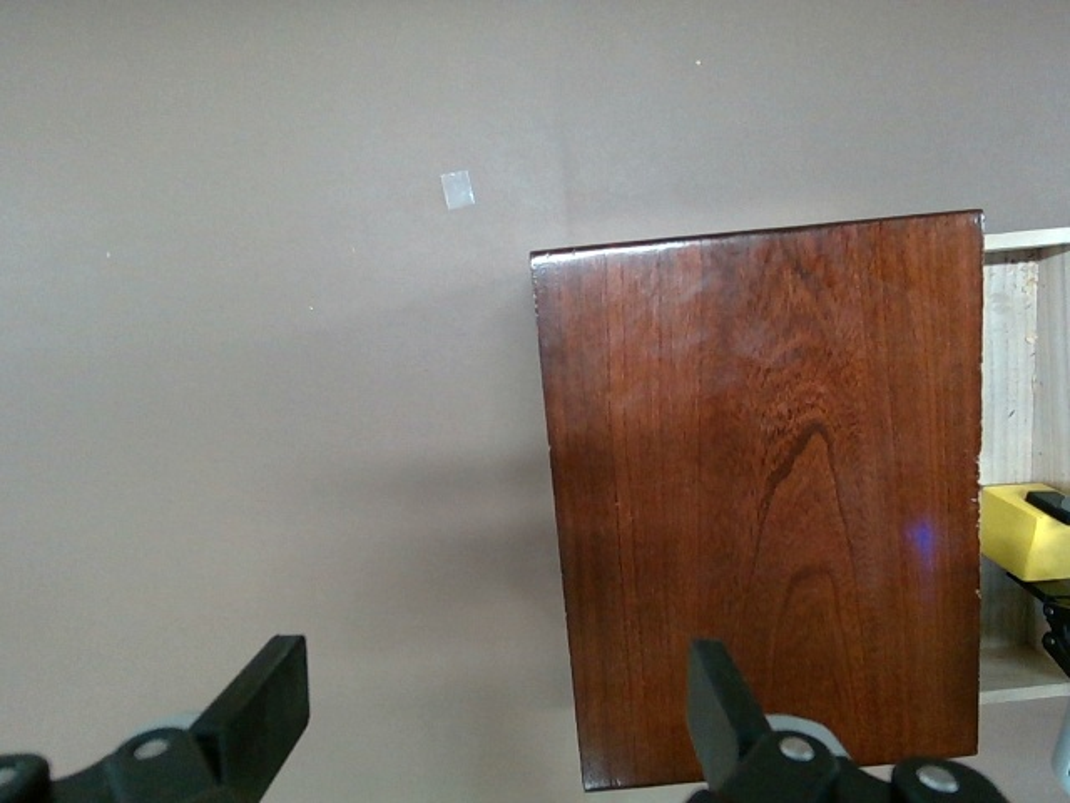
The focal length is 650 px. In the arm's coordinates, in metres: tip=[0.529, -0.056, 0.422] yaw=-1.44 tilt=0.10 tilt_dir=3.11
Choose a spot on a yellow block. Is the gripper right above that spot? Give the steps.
Yellow block: at (1024, 539)
Spot straight below the gripper: (536, 391)
Offset right in the image ≈ 0.329 m
Offset up in the image ≈ -0.079 m
Image right, in the arm's axes = (cos(yaw), sin(yaw)) = (cos(-1.44), sin(-1.44)) = (0.130, -0.991)
Image up, in the arm's axes = (-sin(yaw), cos(yaw)) = (0.991, 0.130)
Move = offset right * image right + offset up * image up = 0.329 * (0.130, -0.991) + (-0.079) * (0.991, 0.130) = (-0.036, -0.336) m
New position = tip + move = (0.529, -0.056) + (-0.036, -0.336) = (0.493, -0.392) m
Distance to move = sqrt((-0.036)^2 + (-0.336)^2) = 0.338 m
Lined up (within 0.02 m)? 0.338 >= 0.02, so no
